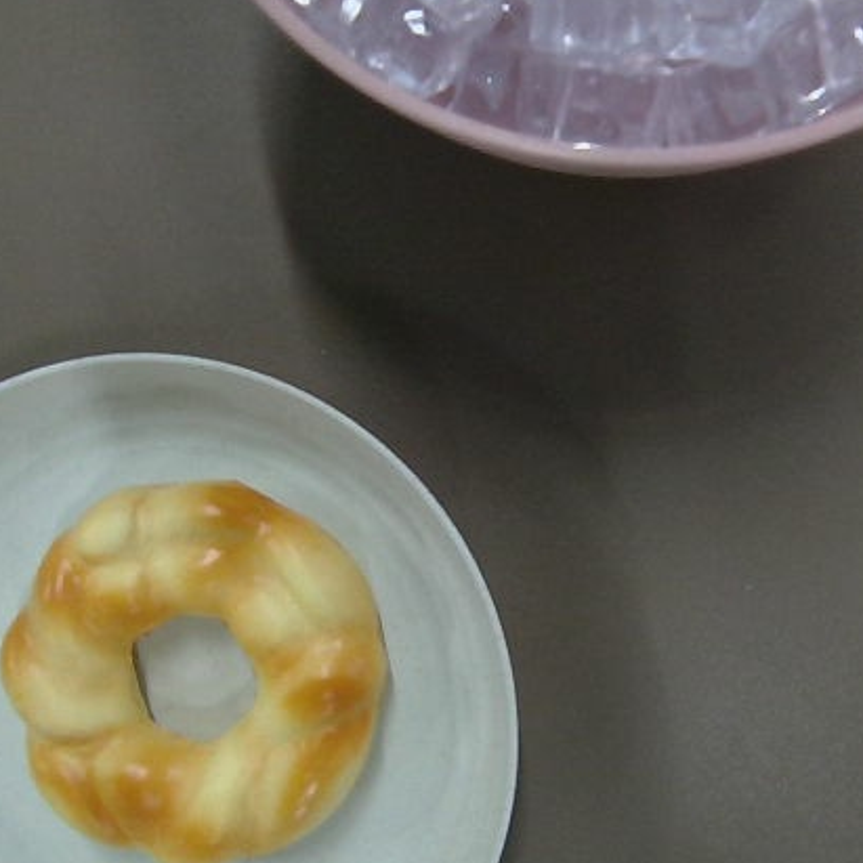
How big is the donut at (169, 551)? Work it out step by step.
Physical span ~ 10.7 cm
Edges: (114, 845), (279, 505)
Span in pixels = sqrt((279 - 114)**2 + (845 - 505)**2) = 378 px
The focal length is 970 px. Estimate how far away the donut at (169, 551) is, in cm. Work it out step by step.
Depth = focal length * physical span / span in pixels = 970 * 10.7 / 378 = 27.5 cm
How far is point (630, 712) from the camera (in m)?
0.276
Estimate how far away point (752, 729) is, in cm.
27.2
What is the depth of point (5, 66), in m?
0.291
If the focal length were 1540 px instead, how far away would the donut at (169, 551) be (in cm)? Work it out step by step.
Depth = focal length * physical span / span in pixels = 1540 * 10.7 / 378 = 43.6 cm
